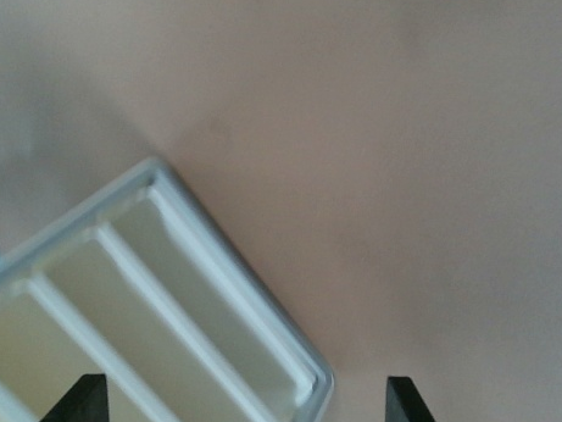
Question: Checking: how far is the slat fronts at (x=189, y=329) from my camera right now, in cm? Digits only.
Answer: 40

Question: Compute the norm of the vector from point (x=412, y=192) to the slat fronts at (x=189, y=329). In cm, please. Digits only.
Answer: 22

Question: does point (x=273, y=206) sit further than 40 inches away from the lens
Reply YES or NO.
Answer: NO

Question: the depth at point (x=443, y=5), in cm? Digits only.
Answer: 26

